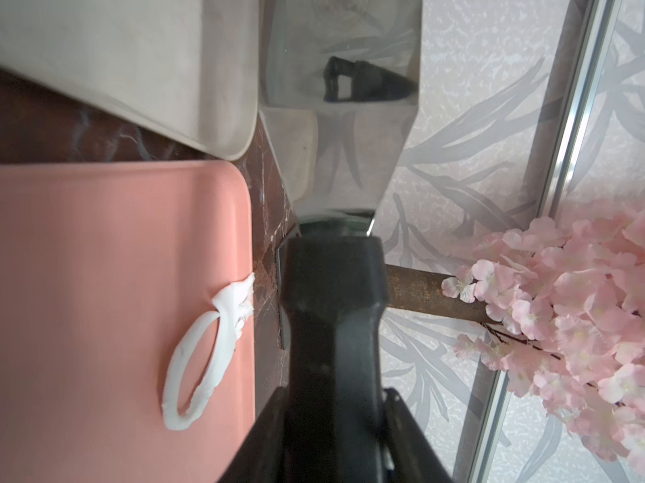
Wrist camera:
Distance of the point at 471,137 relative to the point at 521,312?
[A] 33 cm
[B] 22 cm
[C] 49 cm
A
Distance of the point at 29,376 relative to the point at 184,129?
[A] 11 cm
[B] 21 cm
A
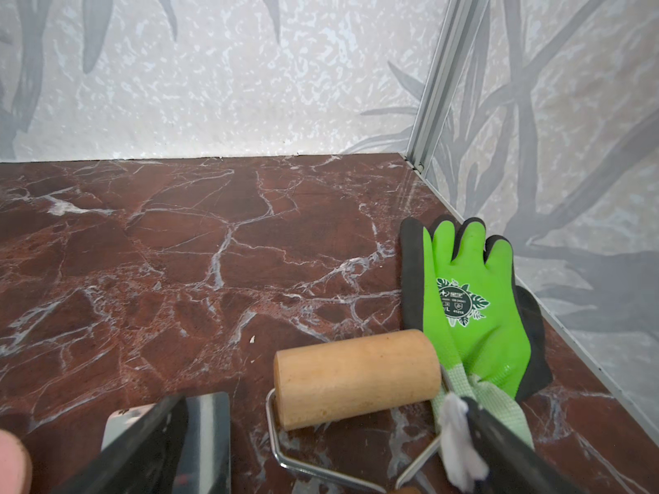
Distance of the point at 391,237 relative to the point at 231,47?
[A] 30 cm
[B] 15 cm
A
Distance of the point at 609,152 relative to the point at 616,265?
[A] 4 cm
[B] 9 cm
B
